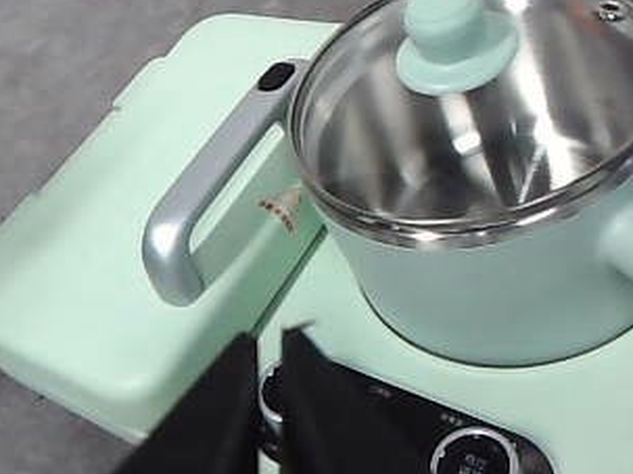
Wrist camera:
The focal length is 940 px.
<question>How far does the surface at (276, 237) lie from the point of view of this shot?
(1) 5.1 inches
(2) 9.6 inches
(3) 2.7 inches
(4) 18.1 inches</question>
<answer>4</answer>
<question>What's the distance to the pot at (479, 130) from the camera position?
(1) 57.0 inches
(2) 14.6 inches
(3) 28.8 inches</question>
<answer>2</answer>
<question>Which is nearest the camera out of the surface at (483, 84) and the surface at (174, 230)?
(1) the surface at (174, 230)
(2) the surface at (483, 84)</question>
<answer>2</answer>
